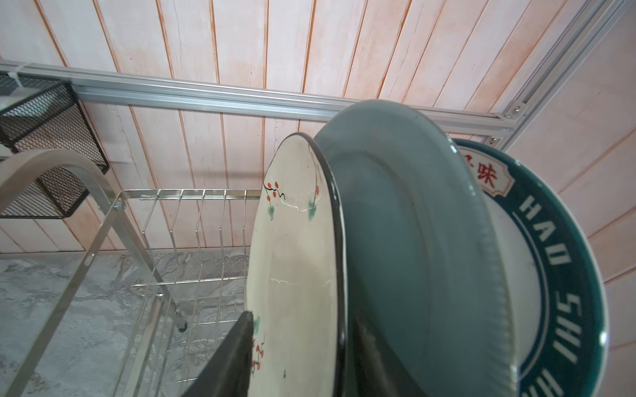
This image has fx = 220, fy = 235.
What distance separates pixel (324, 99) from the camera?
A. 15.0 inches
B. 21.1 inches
A.
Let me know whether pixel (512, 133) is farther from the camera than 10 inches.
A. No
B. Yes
B.
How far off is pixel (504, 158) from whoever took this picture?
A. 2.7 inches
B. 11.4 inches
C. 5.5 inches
C.
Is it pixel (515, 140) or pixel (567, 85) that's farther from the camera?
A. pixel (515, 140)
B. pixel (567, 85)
A.
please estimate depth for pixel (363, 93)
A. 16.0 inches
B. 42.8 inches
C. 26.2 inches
A.
